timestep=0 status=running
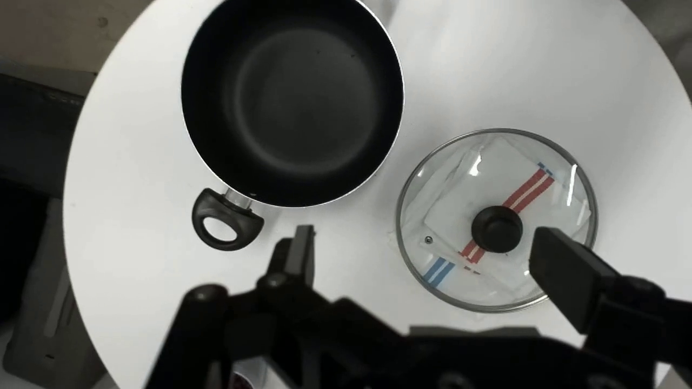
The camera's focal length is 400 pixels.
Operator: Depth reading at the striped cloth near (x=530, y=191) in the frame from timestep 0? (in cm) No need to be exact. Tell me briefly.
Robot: Depth: 52 centimetres.
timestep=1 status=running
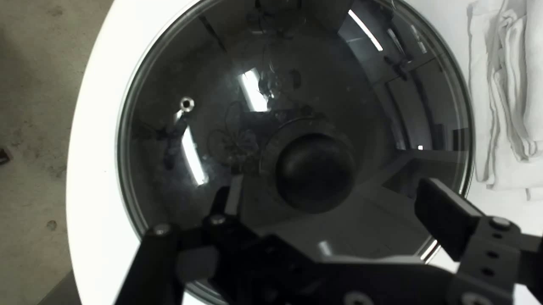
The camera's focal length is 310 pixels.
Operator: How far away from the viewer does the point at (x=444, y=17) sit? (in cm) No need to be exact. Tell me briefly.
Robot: Maybe 32 centimetres.
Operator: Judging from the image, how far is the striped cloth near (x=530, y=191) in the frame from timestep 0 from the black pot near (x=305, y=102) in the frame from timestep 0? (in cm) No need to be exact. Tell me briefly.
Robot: Around 32 centimetres.
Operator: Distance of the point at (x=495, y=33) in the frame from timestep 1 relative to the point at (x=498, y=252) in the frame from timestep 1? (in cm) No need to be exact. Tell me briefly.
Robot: Around 30 centimetres.
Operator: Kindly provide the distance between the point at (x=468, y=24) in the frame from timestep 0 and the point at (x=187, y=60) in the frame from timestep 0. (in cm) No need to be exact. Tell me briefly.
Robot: My estimate is 35 centimetres.
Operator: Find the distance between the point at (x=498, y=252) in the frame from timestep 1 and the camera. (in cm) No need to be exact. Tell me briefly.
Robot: Roughly 9 centimetres from the viewpoint.
